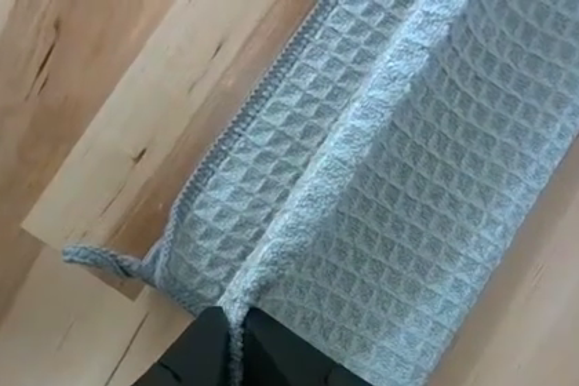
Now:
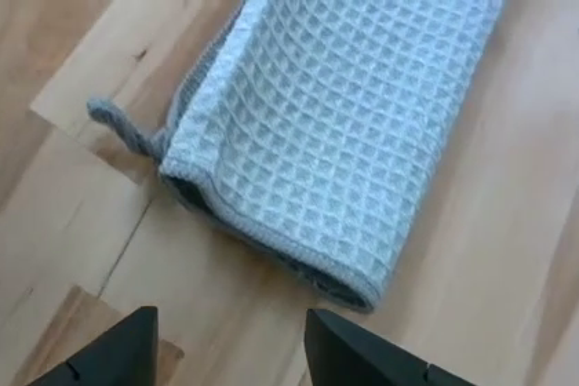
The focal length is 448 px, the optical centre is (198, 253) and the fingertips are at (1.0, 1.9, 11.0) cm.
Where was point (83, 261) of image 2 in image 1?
[76, 377]
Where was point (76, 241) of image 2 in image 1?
[70, 356]
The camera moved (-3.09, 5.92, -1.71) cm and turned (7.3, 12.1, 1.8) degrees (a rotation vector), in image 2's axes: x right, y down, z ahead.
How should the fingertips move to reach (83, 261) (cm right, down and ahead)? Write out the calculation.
Match in image 1: (76, 377)
Lens distortion: small
Without the rotation = (76, 377) rotated by (-7.3, -12.1, -1.8) degrees = (-37, 461)
Parallax in y = 461 - 261 = 200 px
Pixels from centre = 461 - 253 = 208 px
Depth = (focal length · move down - pixels from centre · move ahead) / parallax = (448 · 5.92 - 208 · (-1.71)) / 200 = (2652.16 - (-355.68)) / 200 = 3007.84 / 200 = 15.0 cm
Right of the camera = (x - centre x) · depth / focal length = (83 - 198) · 15.0 / 448 = -3.9 cm
Down from the camera = (y - centre y) · depth / focal length = (261 - 253) · 15.0 / 448 = 0.3 cm
Offset = (right, down, depth) - fingertips = (-3.9, 0.3, 15.0) - (1.0, 1.9, 11.0) = (-4.9, -1.6, 4.0) cm
Between the fingers? no
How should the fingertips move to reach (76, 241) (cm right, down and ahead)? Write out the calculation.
Match in image 1: (70, 356)
Lens distortion: small
Without the rotation = (70, 356) rotated by (-7.3, -12.1, -1.8) degrees = (-44, 437)
Parallax in y = 437 - 241 = 196 px
Pixels from centre = 437 - 253 = 184 px
Depth = (focal length · move down - pixels from centre · move ahead) / parallax = (448 · 5.92 - 184 · (-1.71)) / 196 = (2652.16 - (-314.64)) / 196 = 2966.8 / 196 = 15.1 cm
Right of the camera = (x - centre x) · depth / focal length = (76 - 198) · 15.1 / 448 = -4.1 cm
Down from the camera = (y - centre y) · depth / focal length = (241 - 253) · 15.1 / 448 = -0.4 cm
Offset = (right, down, depth) - fingertips = (-4.1, -0.4, 15.1) - (1.0, 1.9, 11.0) = (-5.1, -2.3, 4.1) cm
Between the fingers? no
